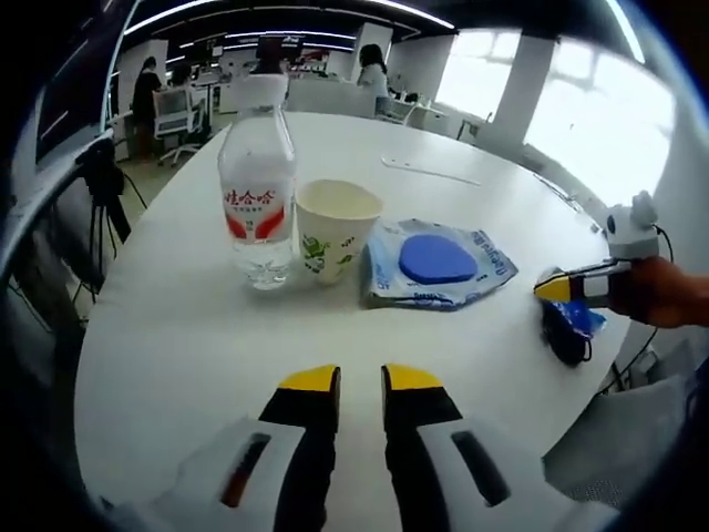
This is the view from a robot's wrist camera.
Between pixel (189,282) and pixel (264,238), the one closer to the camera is pixel (264,238).
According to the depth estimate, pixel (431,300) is 228 mm from the camera.
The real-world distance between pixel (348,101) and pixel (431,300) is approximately 1104 mm.
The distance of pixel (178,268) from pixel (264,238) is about 132 mm.
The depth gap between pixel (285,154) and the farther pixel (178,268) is 63 mm.
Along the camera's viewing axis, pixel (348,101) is 944 mm out.
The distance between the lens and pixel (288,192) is 149 mm.
